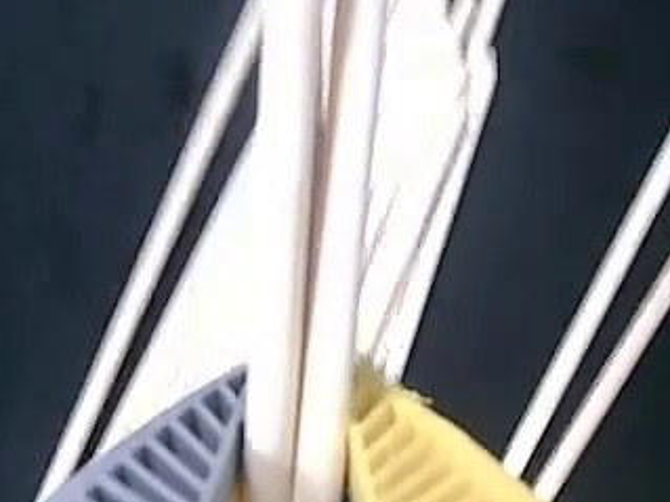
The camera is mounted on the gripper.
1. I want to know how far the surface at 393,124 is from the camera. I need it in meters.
0.279
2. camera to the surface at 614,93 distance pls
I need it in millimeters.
278
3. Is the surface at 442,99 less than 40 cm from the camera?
Yep
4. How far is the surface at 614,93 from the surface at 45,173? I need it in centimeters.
17.0
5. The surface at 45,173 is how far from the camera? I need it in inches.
11.3
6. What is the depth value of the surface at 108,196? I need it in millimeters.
284
